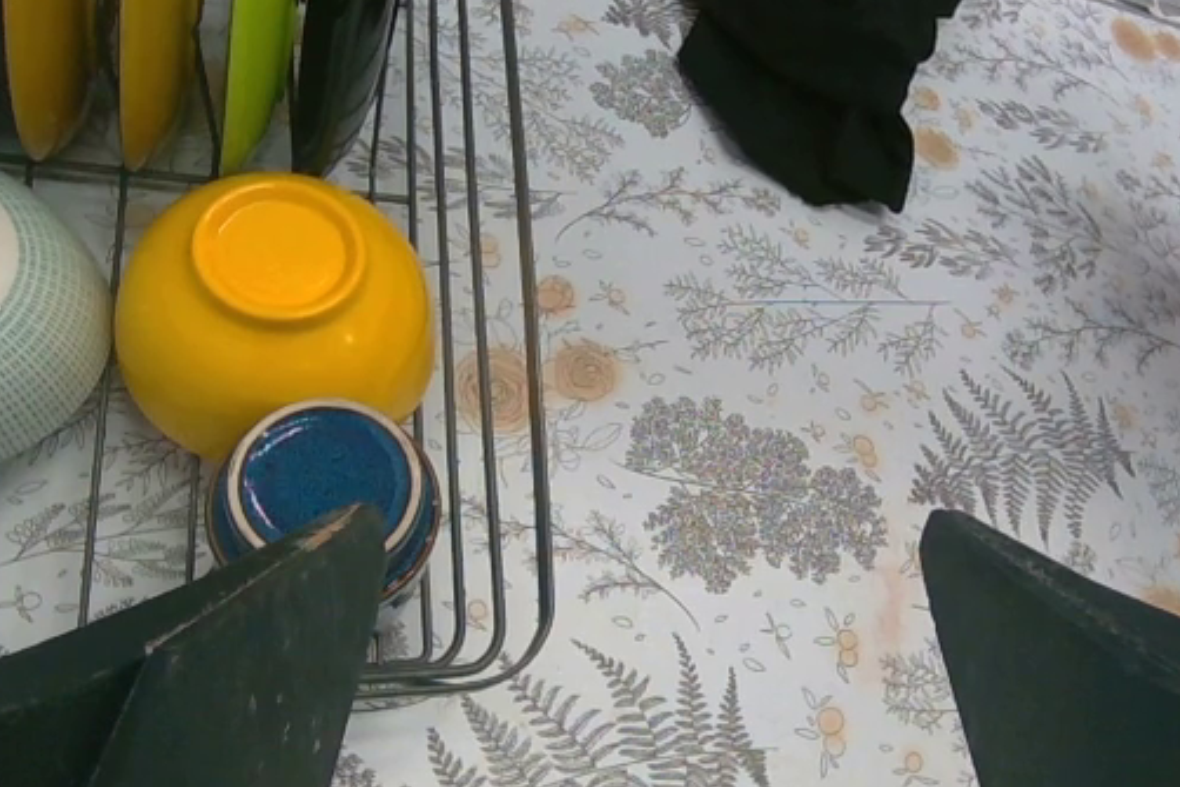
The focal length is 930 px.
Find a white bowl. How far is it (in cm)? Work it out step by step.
Position in the image: (17, 294)
Endpoints: (18, 182), (18, 452)
Size in pixels = 452 - 182 = 270 px
Actual size: about 8.7 cm
Distance = focal length * actual size / size in pixels = 930 * 8.7 / 270 = 30.0 cm
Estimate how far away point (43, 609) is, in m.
0.301
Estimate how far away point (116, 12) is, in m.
0.270
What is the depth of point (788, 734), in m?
0.379
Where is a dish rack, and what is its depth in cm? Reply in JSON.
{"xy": [452, 644], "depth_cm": 34.1}
